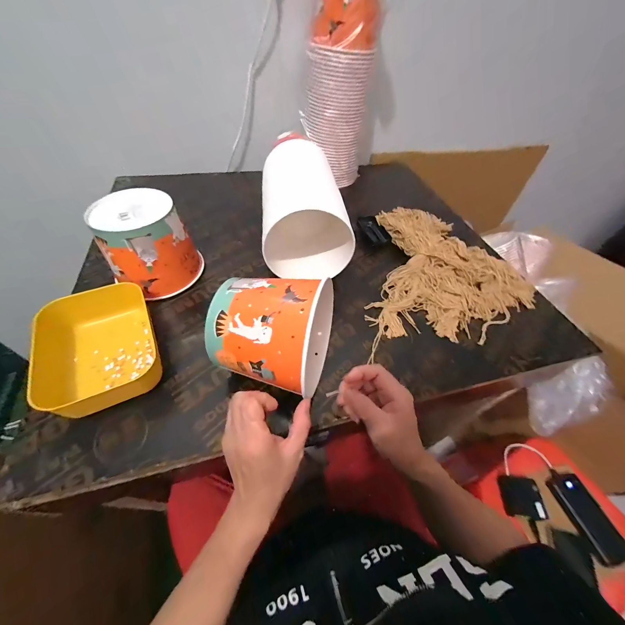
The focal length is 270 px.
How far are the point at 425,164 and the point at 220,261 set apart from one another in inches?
56.87

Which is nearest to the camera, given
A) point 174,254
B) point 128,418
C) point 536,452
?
point 128,418

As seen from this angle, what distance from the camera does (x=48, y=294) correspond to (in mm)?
682

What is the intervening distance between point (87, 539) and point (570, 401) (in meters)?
1.029

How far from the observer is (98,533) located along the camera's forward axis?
1.854 ft

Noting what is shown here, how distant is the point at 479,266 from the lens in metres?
0.556

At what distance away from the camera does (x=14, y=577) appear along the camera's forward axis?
42.8cm

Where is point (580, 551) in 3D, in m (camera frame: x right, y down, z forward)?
(0.561, 0.501, 0.568)

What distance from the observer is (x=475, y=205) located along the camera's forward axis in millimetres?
1494

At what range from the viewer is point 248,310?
1.066 feet

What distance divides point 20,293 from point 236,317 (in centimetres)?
65.7

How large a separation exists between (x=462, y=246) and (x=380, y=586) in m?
0.563

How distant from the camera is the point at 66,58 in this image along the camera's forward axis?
0.699 m

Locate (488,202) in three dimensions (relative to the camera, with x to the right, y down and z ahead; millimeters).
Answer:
(915, -572, 1410)

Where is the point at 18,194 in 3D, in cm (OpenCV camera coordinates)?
(-71.7, -28.7, 65.9)

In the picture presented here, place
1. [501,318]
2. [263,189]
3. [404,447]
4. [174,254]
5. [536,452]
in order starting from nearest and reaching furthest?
[404,447], [174,254], [501,318], [263,189], [536,452]

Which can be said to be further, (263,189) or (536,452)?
(536,452)

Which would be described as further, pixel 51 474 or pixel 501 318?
pixel 501 318

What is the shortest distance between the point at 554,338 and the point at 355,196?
63.2 centimetres

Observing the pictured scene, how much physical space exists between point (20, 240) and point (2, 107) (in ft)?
1.045

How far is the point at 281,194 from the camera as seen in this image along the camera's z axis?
56.8cm

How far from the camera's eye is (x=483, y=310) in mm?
527

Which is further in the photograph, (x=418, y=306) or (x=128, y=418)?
(x=418, y=306)
